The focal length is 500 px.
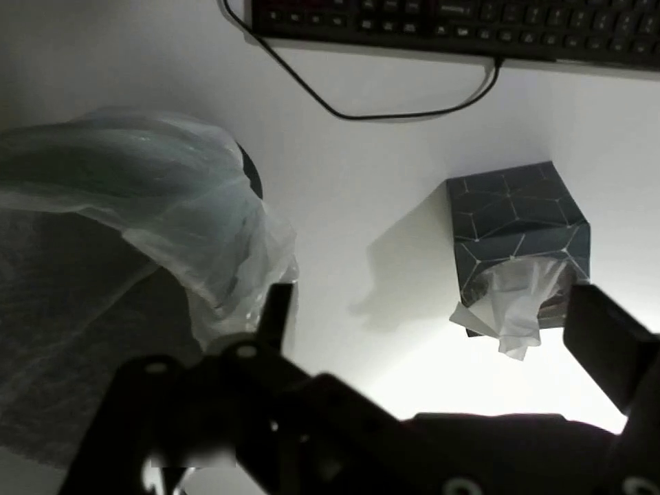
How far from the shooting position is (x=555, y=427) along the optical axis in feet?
0.305

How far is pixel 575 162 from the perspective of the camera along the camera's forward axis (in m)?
0.514

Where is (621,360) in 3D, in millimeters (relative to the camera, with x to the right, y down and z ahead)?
(75, 29, 129)

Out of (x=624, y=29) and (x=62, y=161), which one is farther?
(x=624, y=29)

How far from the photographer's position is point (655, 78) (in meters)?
0.461

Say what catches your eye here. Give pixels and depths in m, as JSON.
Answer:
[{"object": "keyboard", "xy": [506, 35], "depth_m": 0.441}]

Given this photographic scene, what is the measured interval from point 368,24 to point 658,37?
0.247 meters

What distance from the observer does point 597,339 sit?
0.461ft

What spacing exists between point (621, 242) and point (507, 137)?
18.7 centimetres

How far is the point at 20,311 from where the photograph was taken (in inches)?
17.92

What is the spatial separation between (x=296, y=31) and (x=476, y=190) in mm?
228

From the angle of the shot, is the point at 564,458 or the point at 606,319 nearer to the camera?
the point at 564,458

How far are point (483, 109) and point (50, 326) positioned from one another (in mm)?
462

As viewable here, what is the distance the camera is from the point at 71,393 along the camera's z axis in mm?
462

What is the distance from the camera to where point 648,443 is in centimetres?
7.8

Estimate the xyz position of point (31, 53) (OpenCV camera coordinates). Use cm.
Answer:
(-30.4, -19.7, 51.5)

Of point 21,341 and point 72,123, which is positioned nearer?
point 72,123

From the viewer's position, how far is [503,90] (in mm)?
482
